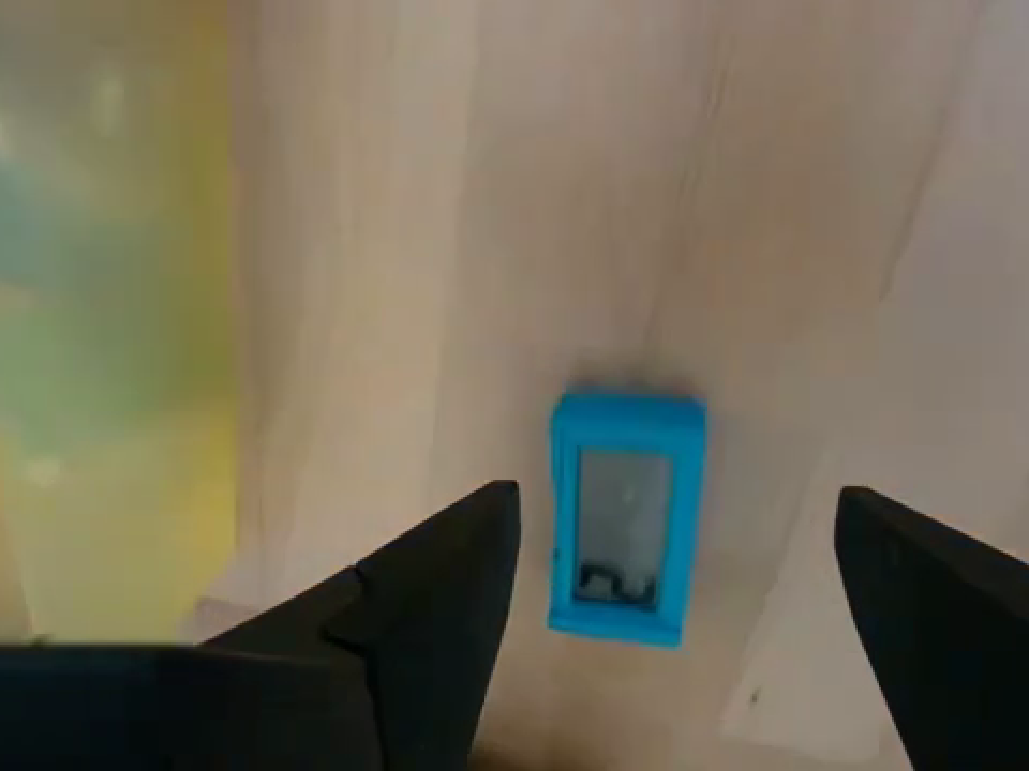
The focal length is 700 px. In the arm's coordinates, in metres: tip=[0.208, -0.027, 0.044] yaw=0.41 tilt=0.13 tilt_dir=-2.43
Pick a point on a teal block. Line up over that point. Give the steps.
Teal block: at (622, 517)
Going straight down, the gripper lands at: (686, 382)
Gap right in the picture ≈ -0.014 m
Gap up in the picture ≈ -0.032 m
Picture right, in the arm's axes = (cos(yaw), sin(yaw)) = (cos(0.41), sin(0.41)) = (0.917, 0.399)
Picture up, in the arm's axes = (-sin(yaw), cos(yaw)) = (-0.399, 0.917)
Move = gap right · picture right + gap up · picture up = -0.014 · (0.917, 0.399) + (-0.032) · (-0.399, 0.917) = (0.000, -0.035) m
Target = tip + move = (0.208, -0.027) + (0.000, -0.035) = (0.208, -0.062) m
Length of the move = √(0.000² + (-0.035)²) = 0.035 m
Lined up before the move (within 0.02 m)? 0.035 ≥ 0.02, so no
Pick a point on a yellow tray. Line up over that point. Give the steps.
Yellow tray: at (67, 322)
Going straight down, the gripper lands at: (686, 382)
Gap right in the picture ≈ -0.126 m
Gap up in the picture ≈ 0.020 m
Picture right, in the arm's axes = (cos(yaw), sin(yaw)) = (cos(0.41), sin(0.41)) = (0.917, 0.399)
Picture up, in the arm's axes = (-sin(yaw), cos(yaw)) = (-0.399, 0.917)
Move = gap right · picture right + gap up · picture up = -0.126 · (0.917, 0.399) + 0.020 · (-0.399, 0.917) = (-0.124, -0.032) m
Target = tip + move = (0.208, -0.027) + (-0.124, -0.032) = (0.084, -0.059) m
Length of the move = √((-0.124)² + (-0.032)²) = 0.128 m
Lined up before the move (within 0.02 m)? 0.128 ≥ 0.02, so no
